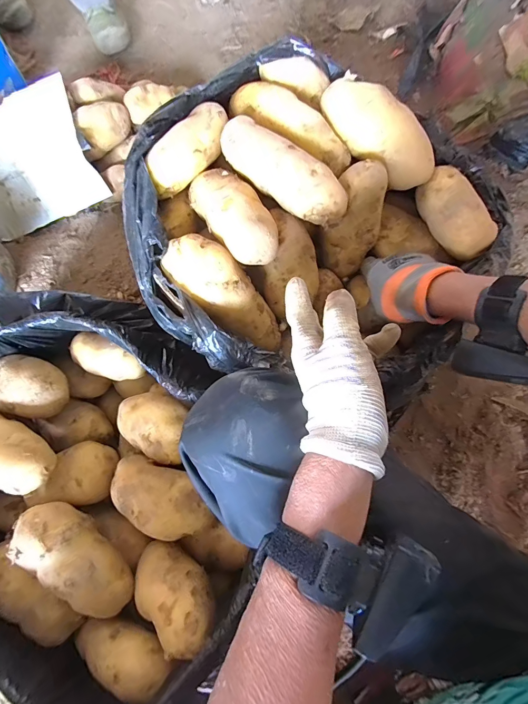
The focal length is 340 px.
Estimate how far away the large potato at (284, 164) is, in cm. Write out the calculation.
Endpoints: (221, 132), (344, 213)
True size ≈ 17.4 cm
Size in pixels = √((344 - 221)² + (213 - 132)²) = 147 px
Distance from the camera = focal length · true size / size in pixels = 340 · 17.4 / 147 = 40.2 cm
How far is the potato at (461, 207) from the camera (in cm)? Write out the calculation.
Endpoints: (434, 168), (488, 247)
True size ≈ 12.5 cm
Size in pixels = √((488 - 434)² + (247 - 168)²) = 96 px
Distance from the camera = focal length · true size / size in pixels = 340 · 12.5 / 96 = 44.3 cm
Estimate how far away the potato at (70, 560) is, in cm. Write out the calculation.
Endpoints: (20, 516), (130, 601)
True size ≈ 15.2 cm
Size in pixels = √((130 - 20)² + (601 - 516)²) = 139 px
Distance from the camera = focal length · true size / size in pixels = 340 · 15.2 / 139 = 37.2 cm
